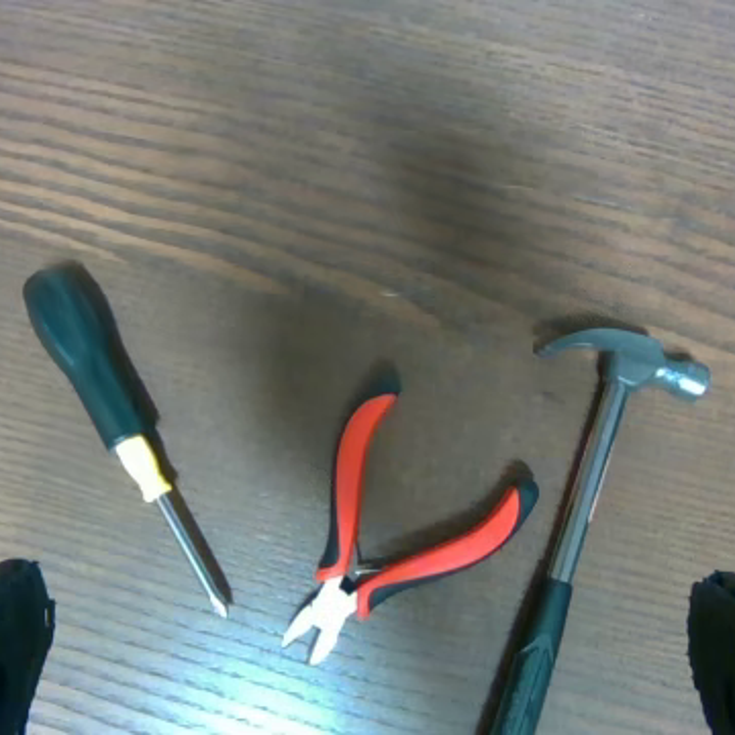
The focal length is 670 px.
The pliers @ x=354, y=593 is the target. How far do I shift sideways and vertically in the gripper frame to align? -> left: 0.6 centimeters; down: 10.9 centimeters
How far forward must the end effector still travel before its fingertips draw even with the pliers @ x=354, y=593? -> 11.2 centimeters
